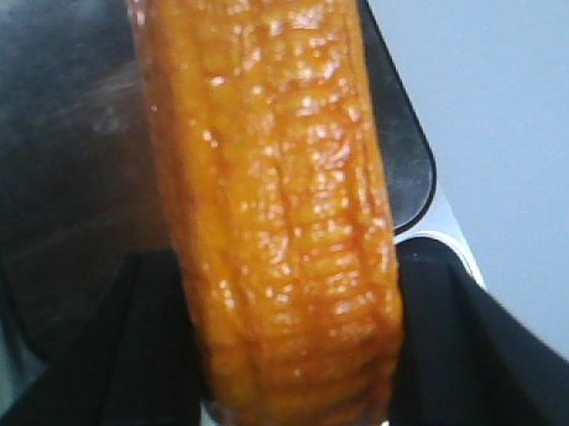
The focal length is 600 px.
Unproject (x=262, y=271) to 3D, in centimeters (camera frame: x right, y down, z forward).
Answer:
(-0.3, 0.8, 8.8)

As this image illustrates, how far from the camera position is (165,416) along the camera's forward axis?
0.265 feet

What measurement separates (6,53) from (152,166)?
0.165 ft

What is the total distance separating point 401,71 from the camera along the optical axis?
246mm

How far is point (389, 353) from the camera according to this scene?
9.8cm

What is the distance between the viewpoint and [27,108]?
0.17m

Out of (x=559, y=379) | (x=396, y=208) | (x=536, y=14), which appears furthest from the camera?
(x=536, y=14)

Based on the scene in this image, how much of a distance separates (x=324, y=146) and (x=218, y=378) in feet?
0.13

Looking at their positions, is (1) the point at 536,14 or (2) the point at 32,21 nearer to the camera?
(2) the point at 32,21

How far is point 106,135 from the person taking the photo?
0.571ft

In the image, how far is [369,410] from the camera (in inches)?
4.01

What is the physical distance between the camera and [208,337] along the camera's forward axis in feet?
0.30

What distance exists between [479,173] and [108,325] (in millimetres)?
192

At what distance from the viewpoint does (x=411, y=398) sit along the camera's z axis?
9.0cm

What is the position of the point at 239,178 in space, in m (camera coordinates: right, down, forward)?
(-0.006, -0.005, 0.087)

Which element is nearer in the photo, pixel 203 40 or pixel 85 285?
pixel 203 40

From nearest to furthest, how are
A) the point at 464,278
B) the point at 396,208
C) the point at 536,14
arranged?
the point at 464,278, the point at 396,208, the point at 536,14

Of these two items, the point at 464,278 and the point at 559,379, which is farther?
the point at 464,278

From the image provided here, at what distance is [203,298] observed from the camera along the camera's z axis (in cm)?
9.1

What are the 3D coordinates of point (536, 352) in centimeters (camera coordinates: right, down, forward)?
(3.5, 1.9, 8.5)

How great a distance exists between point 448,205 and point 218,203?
148 mm

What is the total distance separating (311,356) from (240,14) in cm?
5.1

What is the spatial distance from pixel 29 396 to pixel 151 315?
0.02 meters
